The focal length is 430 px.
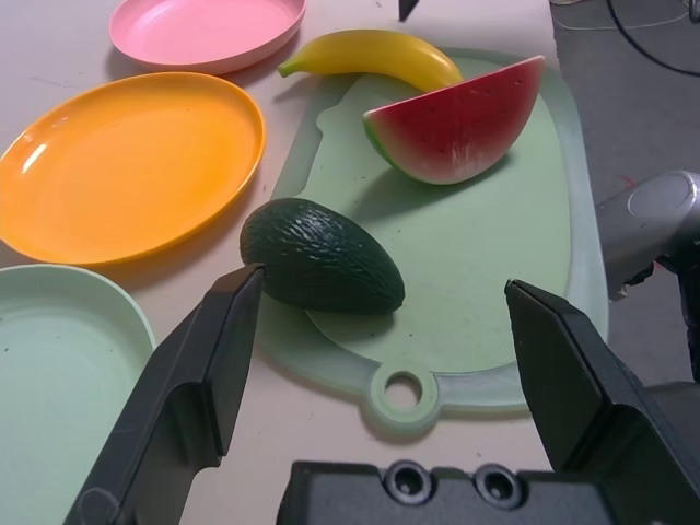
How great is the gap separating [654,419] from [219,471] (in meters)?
0.196

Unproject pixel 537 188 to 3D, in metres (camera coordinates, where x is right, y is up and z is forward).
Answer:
(0.126, 0.051, 0.290)

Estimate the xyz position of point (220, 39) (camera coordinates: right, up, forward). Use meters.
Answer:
(-0.130, 0.226, 0.430)

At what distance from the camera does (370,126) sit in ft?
0.803

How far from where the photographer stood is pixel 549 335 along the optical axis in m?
0.100

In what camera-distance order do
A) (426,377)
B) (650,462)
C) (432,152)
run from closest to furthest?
(650,462) → (426,377) → (432,152)

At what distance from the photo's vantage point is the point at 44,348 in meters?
0.253

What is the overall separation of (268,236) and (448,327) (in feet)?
0.362

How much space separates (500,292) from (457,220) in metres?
0.058

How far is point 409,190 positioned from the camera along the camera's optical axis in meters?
0.300

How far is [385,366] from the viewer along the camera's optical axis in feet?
0.746

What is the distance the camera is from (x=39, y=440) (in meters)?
0.226

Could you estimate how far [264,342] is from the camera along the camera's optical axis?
0.801ft

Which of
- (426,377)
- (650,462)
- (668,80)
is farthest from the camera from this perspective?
(668,80)

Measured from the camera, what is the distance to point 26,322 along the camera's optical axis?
0.258 metres

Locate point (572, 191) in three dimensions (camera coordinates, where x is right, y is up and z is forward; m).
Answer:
(0.148, 0.049, 0.286)

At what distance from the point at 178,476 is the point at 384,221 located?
225 millimetres

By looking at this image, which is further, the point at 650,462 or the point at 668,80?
the point at 668,80

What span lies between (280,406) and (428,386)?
78mm

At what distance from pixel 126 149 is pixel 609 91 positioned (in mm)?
1694

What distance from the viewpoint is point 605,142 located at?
138.3cm

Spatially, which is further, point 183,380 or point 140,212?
point 140,212

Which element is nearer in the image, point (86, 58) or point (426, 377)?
point (426, 377)
